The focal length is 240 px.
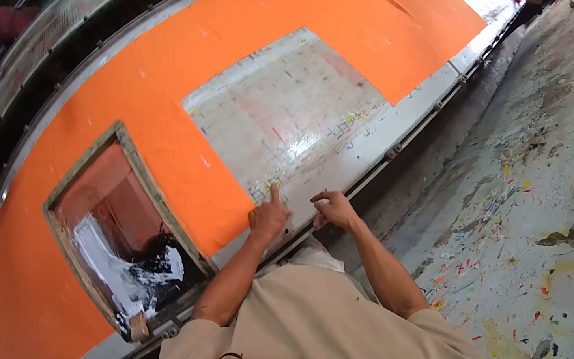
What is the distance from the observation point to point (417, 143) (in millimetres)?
1637

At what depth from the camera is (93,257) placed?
57.3 cm

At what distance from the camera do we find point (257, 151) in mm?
719

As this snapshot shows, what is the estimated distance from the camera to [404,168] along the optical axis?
5.300ft

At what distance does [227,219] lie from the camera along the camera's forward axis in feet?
2.148

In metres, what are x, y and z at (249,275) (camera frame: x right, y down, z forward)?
(-0.080, 0.205, 0.488)

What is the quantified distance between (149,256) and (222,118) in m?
0.483

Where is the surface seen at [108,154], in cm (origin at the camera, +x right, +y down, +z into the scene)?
(-54.6, -7.6, 59.2)

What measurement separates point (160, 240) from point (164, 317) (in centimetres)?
23.4

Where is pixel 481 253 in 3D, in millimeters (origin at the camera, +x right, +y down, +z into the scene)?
(636, 242, 578)

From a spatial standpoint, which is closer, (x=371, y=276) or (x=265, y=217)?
(x=371, y=276)

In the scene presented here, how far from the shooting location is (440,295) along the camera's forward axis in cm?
59.2

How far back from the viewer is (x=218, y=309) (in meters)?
0.396

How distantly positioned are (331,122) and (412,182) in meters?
1.062

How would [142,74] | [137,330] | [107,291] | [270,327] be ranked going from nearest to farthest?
[270,327]
[137,330]
[107,291]
[142,74]

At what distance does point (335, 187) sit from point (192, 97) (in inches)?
21.80

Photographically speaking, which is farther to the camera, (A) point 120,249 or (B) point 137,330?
(A) point 120,249

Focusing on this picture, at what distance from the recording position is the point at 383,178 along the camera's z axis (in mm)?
1666

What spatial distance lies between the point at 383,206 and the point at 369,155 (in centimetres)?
82.7

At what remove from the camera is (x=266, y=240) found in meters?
0.555

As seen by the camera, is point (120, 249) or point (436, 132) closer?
point (120, 249)

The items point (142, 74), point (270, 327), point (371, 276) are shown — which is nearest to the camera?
point (270, 327)

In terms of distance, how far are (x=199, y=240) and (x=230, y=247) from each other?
0.299ft
